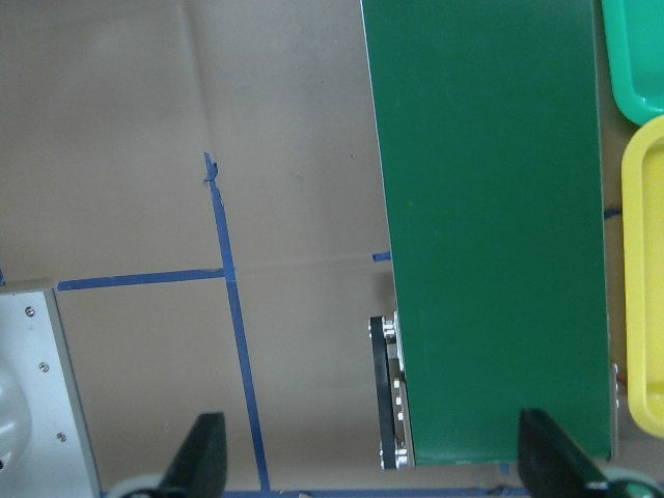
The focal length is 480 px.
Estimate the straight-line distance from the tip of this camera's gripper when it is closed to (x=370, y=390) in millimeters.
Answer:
313

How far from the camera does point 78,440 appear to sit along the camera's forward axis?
20.03 inches

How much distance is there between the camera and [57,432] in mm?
510

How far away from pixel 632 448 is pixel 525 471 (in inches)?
15.09

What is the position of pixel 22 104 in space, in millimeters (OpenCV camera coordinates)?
(-302, -135, 456)

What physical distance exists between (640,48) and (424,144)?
19.3 centimetres

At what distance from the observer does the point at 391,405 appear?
15.76 inches

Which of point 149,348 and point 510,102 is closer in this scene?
point 510,102

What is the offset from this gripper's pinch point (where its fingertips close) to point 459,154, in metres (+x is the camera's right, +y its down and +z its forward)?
(0.074, -0.125, 0.179)

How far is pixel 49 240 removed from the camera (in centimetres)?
48.0

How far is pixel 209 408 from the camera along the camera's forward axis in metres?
0.491

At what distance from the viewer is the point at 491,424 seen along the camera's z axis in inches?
14.77

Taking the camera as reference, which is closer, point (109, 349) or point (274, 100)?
point (274, 100)

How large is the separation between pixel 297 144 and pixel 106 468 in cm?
41.1

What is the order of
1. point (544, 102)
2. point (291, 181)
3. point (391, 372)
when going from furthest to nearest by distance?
point (291, 181) > point (391, 372) > point (544, 102)

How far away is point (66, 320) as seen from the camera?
49.5 cm

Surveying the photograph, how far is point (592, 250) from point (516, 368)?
104mm

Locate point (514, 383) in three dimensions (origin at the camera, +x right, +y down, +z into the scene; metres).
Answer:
(0.134, 0.105, 0.366)

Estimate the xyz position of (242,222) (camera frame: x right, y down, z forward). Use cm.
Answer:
(-9.0, -2.2, 44.8)

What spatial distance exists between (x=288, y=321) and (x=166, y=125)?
0.215 metres

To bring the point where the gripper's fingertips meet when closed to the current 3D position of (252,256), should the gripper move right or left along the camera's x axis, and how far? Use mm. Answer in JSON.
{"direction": "left", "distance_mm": 92}

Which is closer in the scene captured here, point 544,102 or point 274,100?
point 544,102

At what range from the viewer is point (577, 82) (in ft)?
1.047

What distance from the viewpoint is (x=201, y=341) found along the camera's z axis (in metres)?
0.478

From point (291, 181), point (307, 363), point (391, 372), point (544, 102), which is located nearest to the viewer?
point (544, 102)

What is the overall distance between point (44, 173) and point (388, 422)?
400 millimetres

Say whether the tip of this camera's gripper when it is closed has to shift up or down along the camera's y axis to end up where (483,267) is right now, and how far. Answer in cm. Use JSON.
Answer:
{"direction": "up", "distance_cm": 4.4}
